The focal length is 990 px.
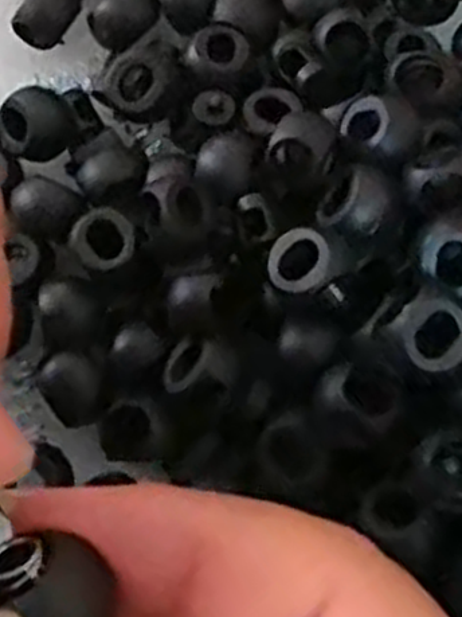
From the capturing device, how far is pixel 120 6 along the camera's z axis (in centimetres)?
23.8

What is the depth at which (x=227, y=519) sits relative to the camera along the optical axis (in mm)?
125

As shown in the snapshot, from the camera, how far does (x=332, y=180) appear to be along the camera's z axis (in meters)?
0.213

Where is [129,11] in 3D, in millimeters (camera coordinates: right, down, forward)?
(-25, -74, 239)

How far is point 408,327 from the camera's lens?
189 millimetres

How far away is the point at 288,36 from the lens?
0.760 ft

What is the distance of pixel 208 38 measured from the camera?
0.753 ft

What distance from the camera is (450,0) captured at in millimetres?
243

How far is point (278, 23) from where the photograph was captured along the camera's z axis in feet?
0.774

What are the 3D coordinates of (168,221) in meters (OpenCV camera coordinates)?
(-0.013, -0.019, 0.207)

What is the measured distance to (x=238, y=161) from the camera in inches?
8.57

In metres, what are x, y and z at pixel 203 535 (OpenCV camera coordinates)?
(-0.003, 0.027, 0.125)
